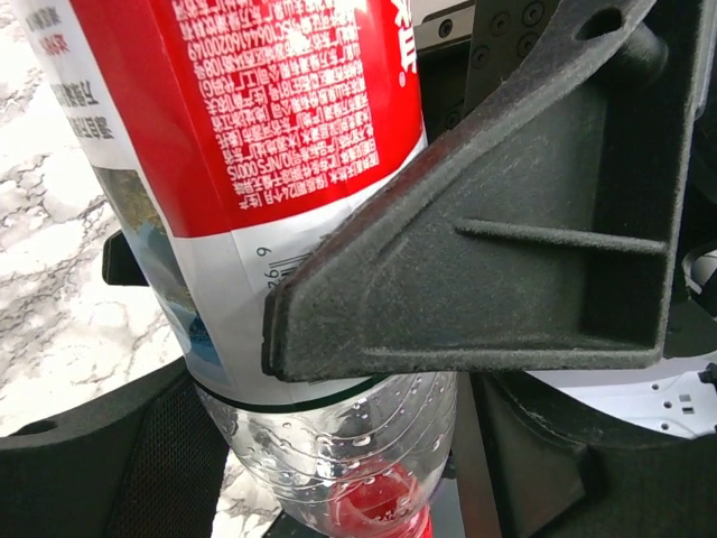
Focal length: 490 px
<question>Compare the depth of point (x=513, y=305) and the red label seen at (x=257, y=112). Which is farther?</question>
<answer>Point (x=513, y=305)</answer>
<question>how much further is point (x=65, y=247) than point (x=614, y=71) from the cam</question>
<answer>~26.9 centimetres</answer>
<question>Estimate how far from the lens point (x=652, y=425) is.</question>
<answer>~38.9 centimetres</answer>
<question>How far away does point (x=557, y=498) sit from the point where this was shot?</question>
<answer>~6.2 centimetres</answer>
